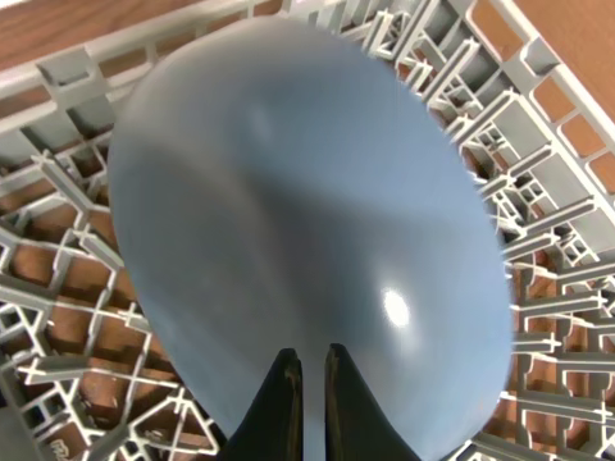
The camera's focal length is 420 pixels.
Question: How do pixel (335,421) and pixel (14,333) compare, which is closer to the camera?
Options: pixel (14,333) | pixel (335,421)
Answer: pixel (335,421)

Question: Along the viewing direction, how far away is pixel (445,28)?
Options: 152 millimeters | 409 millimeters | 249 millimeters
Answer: 409 millimeters

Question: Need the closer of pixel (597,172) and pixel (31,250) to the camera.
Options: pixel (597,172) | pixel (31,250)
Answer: pixel (31,250)

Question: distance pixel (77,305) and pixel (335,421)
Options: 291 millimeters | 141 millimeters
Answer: 291 millimeters

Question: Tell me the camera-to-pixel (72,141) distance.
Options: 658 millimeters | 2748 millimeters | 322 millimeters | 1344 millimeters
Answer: 322 millimeters

